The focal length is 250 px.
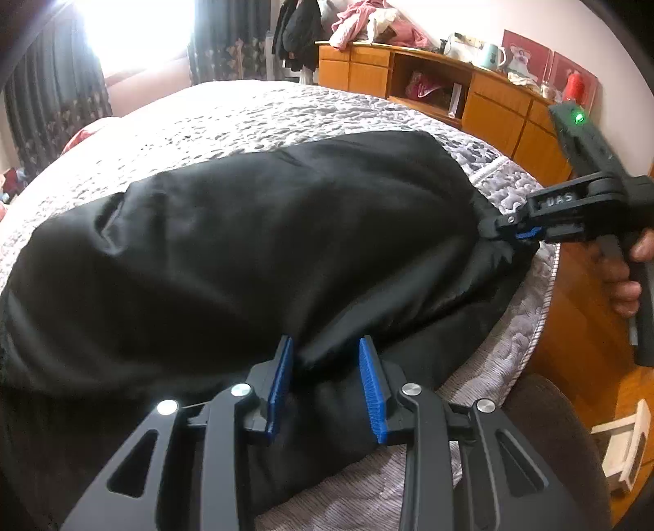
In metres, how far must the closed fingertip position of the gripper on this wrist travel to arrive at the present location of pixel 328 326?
0.010

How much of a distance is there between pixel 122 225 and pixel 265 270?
0.106 meters

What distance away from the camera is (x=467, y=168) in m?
0.289

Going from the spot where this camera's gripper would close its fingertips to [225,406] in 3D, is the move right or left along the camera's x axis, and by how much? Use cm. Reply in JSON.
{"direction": "left", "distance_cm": 2.9}

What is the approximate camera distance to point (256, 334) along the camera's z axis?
120mm

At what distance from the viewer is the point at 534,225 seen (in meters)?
0.150

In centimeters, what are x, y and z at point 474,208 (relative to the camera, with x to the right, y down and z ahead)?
(13.7, -6.4, 19.5)

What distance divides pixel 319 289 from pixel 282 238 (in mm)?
34

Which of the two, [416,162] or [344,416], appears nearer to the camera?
[344,416]

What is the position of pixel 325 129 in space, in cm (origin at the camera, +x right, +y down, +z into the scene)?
(0.0, -23.0, 34.0)

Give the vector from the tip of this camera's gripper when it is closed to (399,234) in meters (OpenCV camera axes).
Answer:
(0.046, -0.062, 0.021)

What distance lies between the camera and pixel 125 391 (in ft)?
0.303

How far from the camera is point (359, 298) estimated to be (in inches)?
5.37

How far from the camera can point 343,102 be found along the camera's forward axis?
446 mm

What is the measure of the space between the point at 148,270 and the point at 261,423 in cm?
10.1

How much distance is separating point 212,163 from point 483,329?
22.3 centimetres

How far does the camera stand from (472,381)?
0.124 meters

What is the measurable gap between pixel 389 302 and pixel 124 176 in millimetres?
492

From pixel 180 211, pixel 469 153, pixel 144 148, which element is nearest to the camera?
pixel 180 211

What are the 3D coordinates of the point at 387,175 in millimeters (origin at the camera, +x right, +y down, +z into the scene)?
(47, -77, 174)

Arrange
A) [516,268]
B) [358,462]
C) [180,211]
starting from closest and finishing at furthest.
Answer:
[358,462], [180,211], [516,268]

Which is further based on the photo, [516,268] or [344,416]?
[516,268]

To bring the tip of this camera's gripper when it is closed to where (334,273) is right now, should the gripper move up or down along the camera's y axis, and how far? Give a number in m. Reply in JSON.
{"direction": "up", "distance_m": 0.038}

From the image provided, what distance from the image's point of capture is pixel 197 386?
105 millimetres

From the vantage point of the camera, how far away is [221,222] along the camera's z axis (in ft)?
0.430

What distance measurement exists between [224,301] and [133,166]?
456 millimetres
